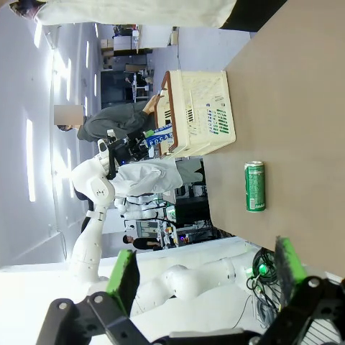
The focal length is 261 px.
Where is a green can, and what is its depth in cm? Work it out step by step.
Location: (256, 185)
Edge pixels: (254, 161), (256, 212)
Span in pixels = √((256 − 254)² + (212 − 161)²) = 51 px
Actual span ≈ 13.5 cm
Depth = focal length × actual span / span in pixels = 261 × 13.5 / 51 = 69.1 cm
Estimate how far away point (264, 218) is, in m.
0.719
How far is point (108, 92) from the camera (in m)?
5.426
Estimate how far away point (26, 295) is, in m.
1.534
